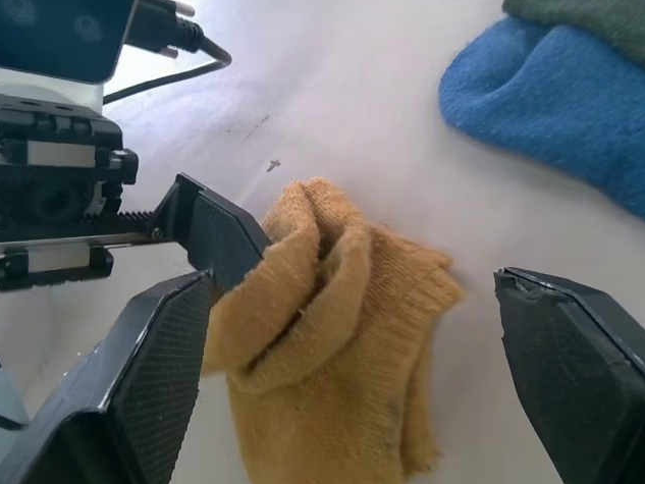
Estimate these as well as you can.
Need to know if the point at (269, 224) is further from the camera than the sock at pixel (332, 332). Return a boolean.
True
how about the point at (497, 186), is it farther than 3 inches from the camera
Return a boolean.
True
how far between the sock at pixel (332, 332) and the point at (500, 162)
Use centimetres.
9.4 centimetres
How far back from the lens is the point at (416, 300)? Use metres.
0.131 metres
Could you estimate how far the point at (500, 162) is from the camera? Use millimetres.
155 millimetres
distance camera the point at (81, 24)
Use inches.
4.6 inches
